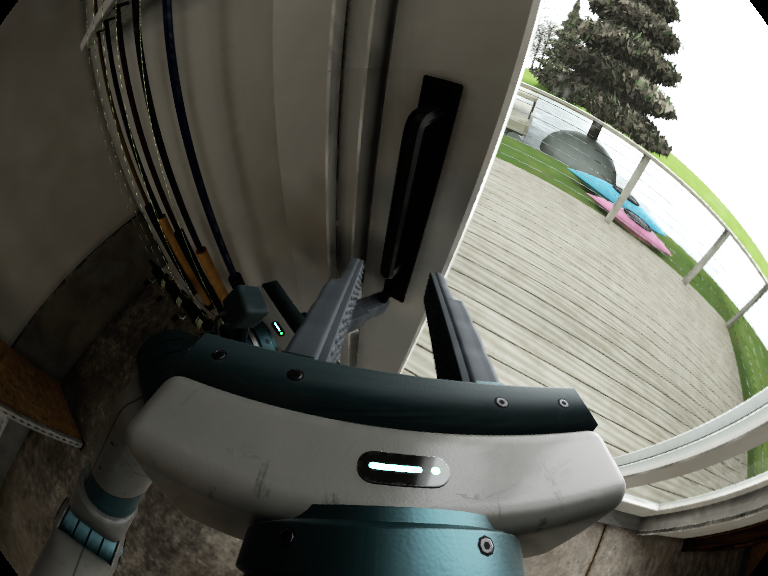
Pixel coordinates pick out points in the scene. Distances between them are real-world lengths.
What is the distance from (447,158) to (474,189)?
0.038m

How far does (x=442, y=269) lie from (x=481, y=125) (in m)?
0.175

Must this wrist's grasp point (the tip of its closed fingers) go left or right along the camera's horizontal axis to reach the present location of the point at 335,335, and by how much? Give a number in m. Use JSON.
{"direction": "left", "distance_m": 0.027}

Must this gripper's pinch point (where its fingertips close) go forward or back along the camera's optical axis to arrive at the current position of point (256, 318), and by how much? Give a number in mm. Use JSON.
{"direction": "back", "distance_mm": 27}

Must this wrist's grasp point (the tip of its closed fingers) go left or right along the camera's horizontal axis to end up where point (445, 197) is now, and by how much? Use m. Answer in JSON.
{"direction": "right", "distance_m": 0.053}

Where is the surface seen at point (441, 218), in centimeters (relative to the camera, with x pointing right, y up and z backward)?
(6.0, 7.2, -28.2)

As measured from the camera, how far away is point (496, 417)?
0.216 feet

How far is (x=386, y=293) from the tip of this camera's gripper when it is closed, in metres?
0.149

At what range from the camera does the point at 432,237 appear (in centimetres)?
30.6

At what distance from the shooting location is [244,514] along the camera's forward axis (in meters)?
0.037

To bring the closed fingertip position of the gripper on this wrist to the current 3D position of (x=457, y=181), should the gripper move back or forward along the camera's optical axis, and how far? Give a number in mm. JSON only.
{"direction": "forward", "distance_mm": 36}

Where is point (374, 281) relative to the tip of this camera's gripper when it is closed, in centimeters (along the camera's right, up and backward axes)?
(-2.2, 0.4, -20.9)

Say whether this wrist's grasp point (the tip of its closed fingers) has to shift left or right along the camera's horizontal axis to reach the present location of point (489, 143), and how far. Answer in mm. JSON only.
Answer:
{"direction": "right", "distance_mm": 81}

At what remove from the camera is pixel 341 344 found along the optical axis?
0.131 meters

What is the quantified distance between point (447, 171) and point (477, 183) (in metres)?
0.030

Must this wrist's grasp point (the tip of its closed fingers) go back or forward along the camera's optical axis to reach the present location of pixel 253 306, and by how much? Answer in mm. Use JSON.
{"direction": "back", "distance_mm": 33}

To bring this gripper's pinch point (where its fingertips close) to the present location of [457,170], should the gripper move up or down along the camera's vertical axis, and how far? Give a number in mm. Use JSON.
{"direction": "up", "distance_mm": 102}

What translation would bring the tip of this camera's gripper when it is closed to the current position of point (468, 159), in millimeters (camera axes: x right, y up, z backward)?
(67, 108, -15)

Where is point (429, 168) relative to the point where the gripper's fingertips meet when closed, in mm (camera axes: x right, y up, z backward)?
(35, 107, -38)

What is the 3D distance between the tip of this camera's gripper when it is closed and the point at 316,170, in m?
0.152
